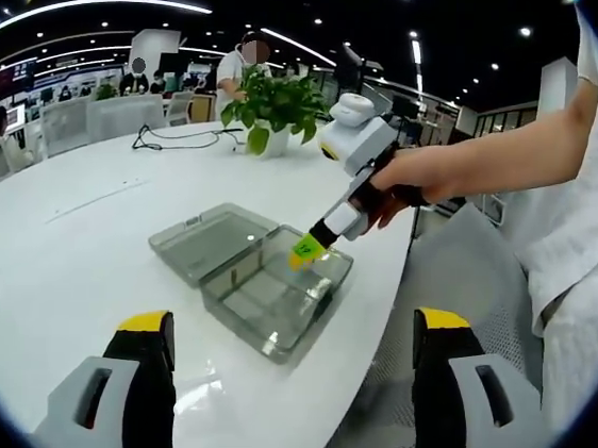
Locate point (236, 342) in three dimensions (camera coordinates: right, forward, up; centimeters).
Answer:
(-6.3, 20.3, -12.3)

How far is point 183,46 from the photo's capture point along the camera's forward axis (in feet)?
11.63

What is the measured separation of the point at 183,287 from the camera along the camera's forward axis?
0.24m

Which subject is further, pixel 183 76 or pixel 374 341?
pixel 183 76

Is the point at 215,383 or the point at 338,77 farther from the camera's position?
the point at 338,77

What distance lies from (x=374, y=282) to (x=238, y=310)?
20.1 cm

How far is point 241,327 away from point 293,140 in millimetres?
968

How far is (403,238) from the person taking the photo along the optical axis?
1.467ft

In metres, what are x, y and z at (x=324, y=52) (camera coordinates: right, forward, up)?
(0.639, 4.184, 4.068)

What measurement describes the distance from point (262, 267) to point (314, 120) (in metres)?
0.54

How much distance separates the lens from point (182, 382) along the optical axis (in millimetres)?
149

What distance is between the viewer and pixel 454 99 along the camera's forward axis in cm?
414.6

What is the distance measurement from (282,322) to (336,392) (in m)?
0.10

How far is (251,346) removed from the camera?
0.20 meters

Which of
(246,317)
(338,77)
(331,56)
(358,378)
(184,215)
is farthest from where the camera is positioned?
(331,56)

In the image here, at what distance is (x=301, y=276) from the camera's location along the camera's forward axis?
305 millimetres

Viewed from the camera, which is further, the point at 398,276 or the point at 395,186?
the point at 398,276

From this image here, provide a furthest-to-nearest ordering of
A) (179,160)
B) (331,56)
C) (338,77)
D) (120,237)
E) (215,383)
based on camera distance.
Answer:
(331,56), (338,77), (179,160), (120,237), (215,383)

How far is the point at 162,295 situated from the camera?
22.3 cm

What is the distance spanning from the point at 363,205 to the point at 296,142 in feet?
2.93

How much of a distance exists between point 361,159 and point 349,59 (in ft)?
6.79

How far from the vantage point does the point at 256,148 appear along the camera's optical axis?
25.92 inches

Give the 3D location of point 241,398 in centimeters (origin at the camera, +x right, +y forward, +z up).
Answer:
(-5.0, 15.3, -15.9)
